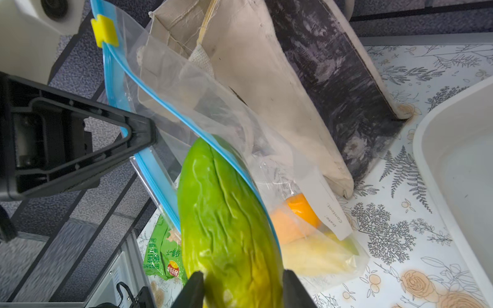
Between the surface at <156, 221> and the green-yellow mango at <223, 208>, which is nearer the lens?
The green-yellow mango at <223, 208> is the nearer one.

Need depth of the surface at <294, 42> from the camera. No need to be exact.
9in from the camera.

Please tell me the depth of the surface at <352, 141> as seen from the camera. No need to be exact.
Approximately 13in.

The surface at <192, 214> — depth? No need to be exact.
About 4in from the camera.

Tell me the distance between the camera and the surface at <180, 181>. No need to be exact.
Estimated at 5in.

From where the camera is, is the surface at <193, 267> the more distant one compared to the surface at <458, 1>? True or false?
false

